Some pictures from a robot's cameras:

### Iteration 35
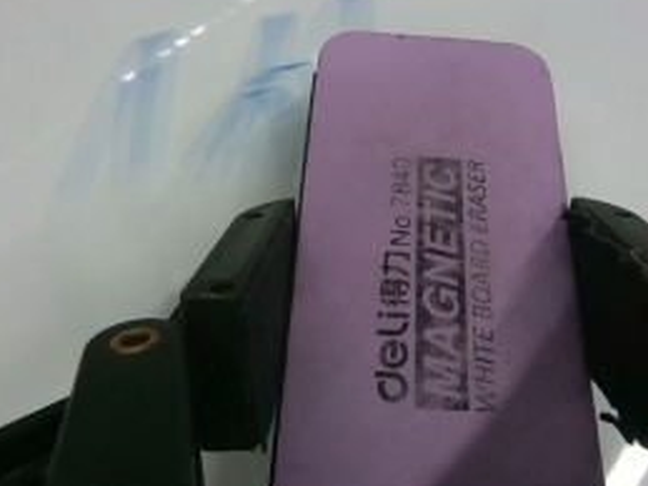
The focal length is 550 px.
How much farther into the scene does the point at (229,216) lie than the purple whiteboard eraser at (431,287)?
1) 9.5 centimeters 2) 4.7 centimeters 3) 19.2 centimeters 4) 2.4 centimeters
2) 4.7 centimeters
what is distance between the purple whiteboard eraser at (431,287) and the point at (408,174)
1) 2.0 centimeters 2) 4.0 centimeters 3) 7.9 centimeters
1) 2.0 centimeters
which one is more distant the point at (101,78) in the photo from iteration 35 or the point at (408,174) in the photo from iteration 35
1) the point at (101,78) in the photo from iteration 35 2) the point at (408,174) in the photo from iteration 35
1) the point at (101,78) in the photo from iteration 35

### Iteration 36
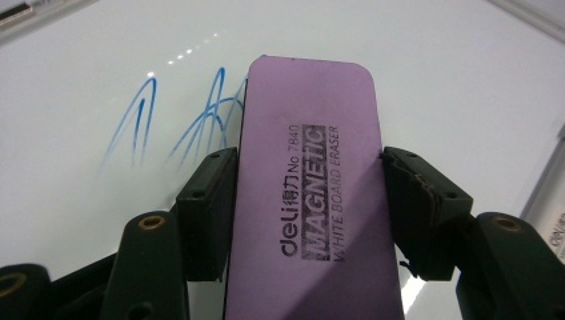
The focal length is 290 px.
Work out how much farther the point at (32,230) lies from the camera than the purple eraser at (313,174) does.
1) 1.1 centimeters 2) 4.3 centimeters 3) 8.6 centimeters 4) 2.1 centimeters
4) 2.1 centimeters
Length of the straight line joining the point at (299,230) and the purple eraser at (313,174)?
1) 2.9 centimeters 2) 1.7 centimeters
2) 1.7 centimeters

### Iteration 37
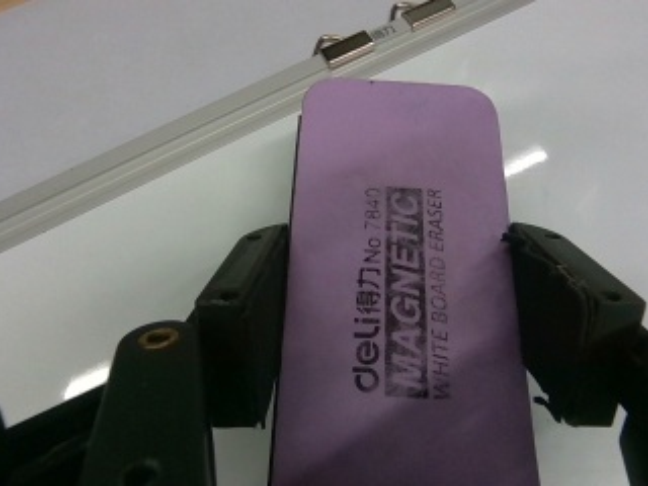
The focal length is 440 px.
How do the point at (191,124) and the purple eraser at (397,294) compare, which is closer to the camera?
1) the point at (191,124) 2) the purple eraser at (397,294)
2) the purple eraser at (397,294)

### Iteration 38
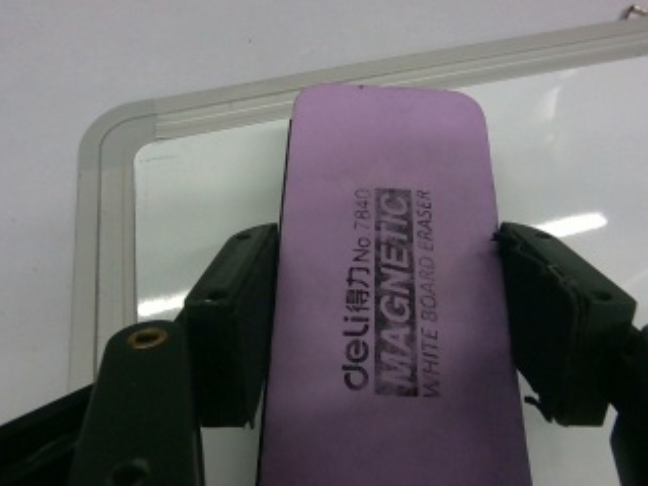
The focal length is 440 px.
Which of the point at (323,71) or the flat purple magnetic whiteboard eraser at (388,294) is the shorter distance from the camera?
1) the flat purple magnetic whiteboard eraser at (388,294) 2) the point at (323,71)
1) the flat purple magnetic whiteboard eraser at (388,294)
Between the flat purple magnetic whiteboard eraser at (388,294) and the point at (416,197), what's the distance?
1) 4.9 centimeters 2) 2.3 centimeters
2) 2.3 centimeters
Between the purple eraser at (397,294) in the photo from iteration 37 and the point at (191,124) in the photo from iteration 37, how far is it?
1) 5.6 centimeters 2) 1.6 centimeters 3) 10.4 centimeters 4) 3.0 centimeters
3) 10.4 centimeters
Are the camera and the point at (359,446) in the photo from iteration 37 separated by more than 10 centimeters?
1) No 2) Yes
1) No
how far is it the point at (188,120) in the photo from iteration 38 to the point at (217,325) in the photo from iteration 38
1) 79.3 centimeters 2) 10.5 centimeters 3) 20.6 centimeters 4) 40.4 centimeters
2) 10.5 centimeters
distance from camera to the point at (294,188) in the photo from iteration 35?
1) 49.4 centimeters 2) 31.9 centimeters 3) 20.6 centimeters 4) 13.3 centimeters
4) 13.3 centimeters
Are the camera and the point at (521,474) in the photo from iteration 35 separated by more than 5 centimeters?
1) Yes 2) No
1) Yes
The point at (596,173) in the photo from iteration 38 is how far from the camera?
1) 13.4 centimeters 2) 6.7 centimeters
1) 13.4 centimeters
